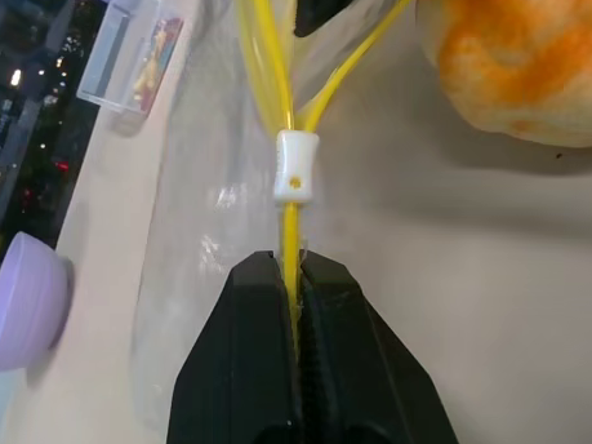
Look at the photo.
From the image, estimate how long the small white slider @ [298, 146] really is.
1.3 cm
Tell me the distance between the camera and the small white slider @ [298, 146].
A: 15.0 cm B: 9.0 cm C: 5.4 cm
B
